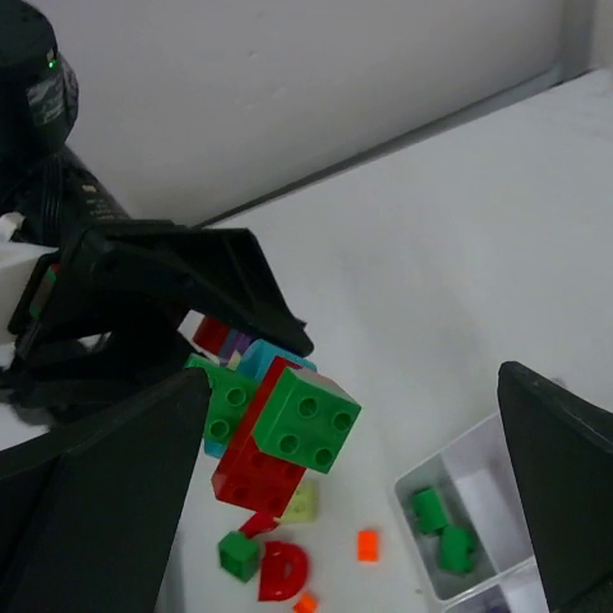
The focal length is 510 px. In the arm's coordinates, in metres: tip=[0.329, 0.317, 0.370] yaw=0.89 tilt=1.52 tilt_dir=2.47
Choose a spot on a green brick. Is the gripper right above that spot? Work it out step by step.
Green brick: pixel (307, 420)
Going straight down, the gripper lands at: (439, 568)
Error right in the image ≈ -0.029 m
Error up in the image ≈ 0.010 m
Image right, in the arm's axes = (cos(yaw), sin(yaw)) = (cos(0.89), sin(0.89)) = (0.629, 0.777)
Image up, in the arm's axes = (-sin(yaw), cos(yaw)) = (-0.777, 0.629)
Move = error right × image right + error up × image up = -0.029 × (0.629, 0.777) + 0.010 × (-0.777, 0.629) = (-0.026, -0.016) m
Goal = tip + move = (0.329, 0.317) + (-0.026, -0.016) = (0.303, 0.301) m
Length of the move = √((-0.026)² + (-0.016)²) = 0.031 m
Lined up (within 0.02 m)? 0.031 ≥ 0.02, so no
